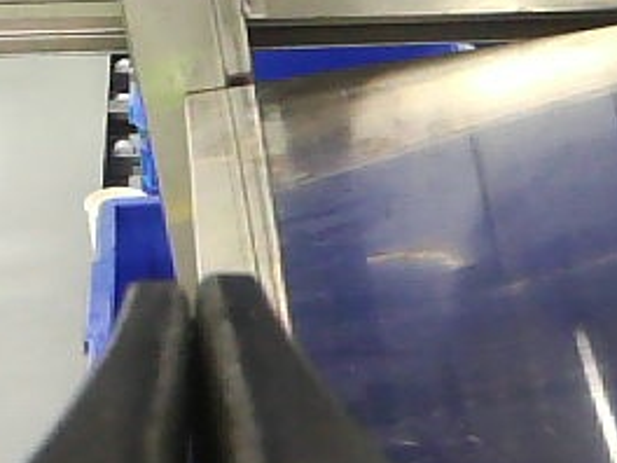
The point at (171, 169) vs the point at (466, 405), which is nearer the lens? point at (466, 405)
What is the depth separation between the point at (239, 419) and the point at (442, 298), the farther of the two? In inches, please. 12.9
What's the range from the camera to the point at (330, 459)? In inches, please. 3.4
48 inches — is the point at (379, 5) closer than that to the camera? yes
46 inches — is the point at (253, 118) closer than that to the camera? yes
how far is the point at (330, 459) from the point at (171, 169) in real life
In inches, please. 21.9
